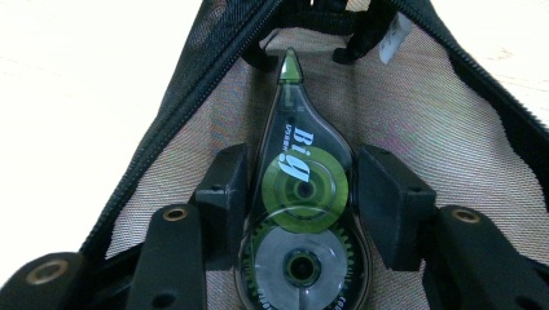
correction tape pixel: (298, 194)
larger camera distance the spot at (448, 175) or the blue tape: not found
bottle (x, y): not in the image
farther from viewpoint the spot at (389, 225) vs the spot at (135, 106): spot at (135, 106)
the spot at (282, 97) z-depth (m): 0.10
